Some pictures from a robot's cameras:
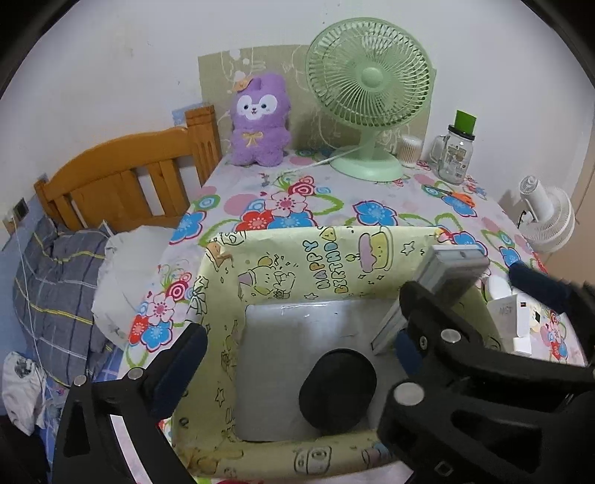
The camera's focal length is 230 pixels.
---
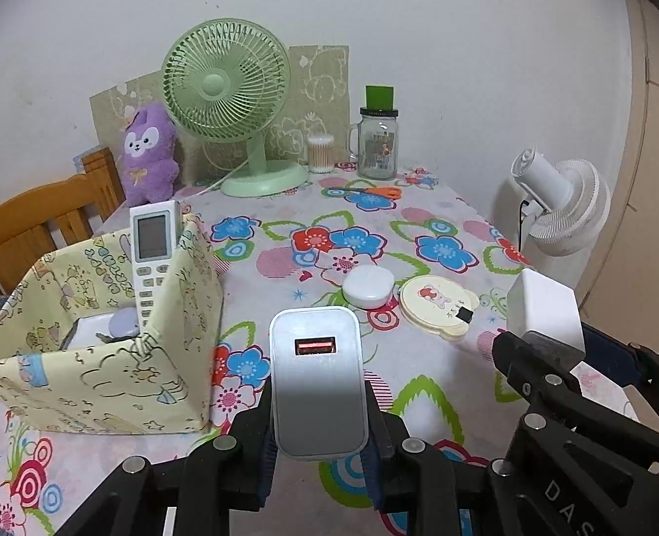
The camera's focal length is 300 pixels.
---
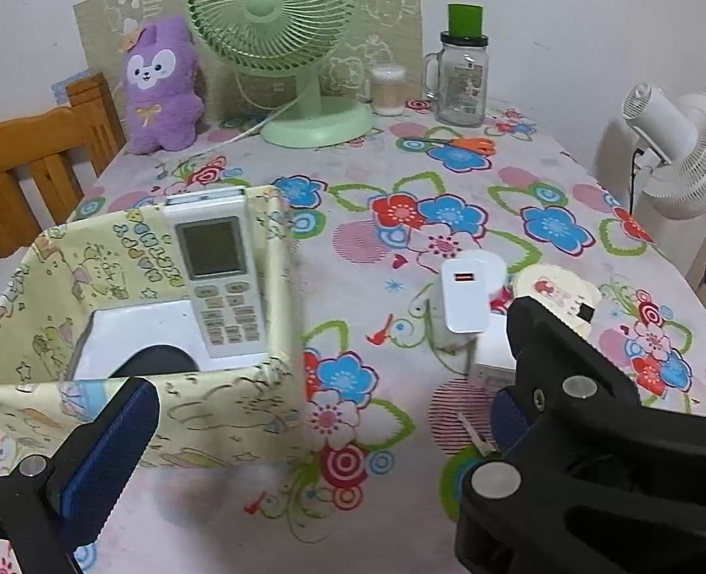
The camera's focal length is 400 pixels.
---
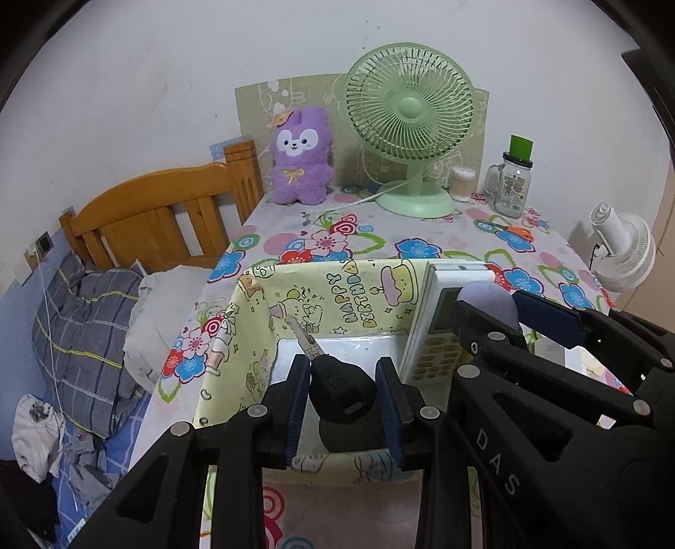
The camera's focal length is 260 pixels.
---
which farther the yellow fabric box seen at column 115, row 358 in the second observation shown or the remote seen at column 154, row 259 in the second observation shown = The remote
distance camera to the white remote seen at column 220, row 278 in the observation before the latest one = 22.1 cm
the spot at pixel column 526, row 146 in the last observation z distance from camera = 36.7 cm
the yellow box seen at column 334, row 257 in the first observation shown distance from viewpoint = 18.5 cm
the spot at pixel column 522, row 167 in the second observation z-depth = 60.4 cm
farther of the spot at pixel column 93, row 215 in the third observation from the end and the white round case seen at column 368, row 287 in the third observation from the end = The spot at pixel column 93, row 215 in the third observation from the end
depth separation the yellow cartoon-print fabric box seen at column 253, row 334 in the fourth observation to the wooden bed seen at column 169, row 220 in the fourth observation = 42.8 cm
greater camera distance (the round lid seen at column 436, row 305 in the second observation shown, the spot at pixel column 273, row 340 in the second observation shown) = The round lid seen at column 436, row 305 in the second observation shown
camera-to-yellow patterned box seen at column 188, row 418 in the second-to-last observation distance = 16.3 cm
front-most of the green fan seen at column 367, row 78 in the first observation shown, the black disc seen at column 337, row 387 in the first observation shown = The black disc
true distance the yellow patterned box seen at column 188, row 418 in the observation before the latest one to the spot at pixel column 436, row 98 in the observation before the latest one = 56.0 cm
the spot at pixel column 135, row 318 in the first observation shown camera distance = 21.7 cm
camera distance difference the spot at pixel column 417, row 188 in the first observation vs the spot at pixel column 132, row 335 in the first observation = 21.9 cm
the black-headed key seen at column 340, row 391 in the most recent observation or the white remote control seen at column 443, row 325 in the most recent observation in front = The black-headed key
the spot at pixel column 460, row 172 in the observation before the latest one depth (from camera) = 45.5 cm
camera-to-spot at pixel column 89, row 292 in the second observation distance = 24.3 cm
